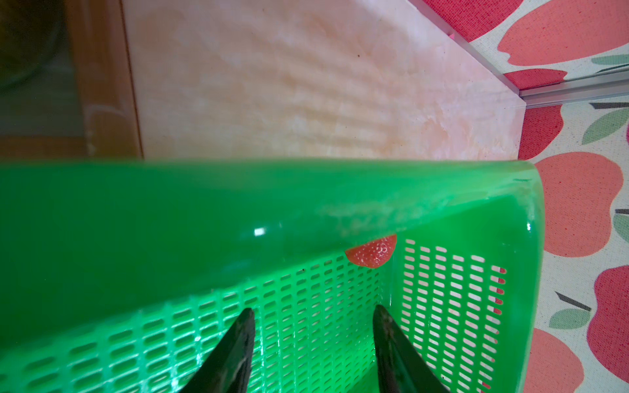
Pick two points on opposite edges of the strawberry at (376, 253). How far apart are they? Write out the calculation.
Real size ≈ 3.1 cm
Edge pixels: (352, 262), (394, 247)
Apparent size = sqrt((394 - 352)^2 + (262 - 247)^2) = 45 px
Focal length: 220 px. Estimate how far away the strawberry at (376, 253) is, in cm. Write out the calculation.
Depth = focal length * real size / apparent size = 220 * 3.1 / 45 = 15.2 cm
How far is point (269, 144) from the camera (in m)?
0.130
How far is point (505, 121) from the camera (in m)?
0.360
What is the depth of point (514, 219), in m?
0.136
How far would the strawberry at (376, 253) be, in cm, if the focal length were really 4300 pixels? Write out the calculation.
Depth = focal length * real size / apparent size = 4300 * 3.1 / 45 = 296.2 cm
